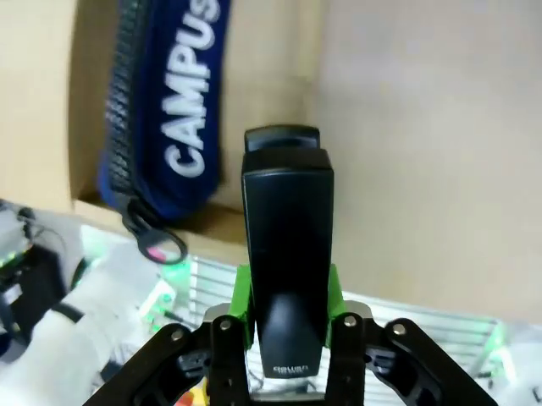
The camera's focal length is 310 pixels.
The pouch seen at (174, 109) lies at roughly 22 cm from the camera.
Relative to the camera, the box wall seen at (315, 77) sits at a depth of 24 cm.
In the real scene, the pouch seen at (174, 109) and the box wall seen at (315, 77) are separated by 12 cm, point to point.
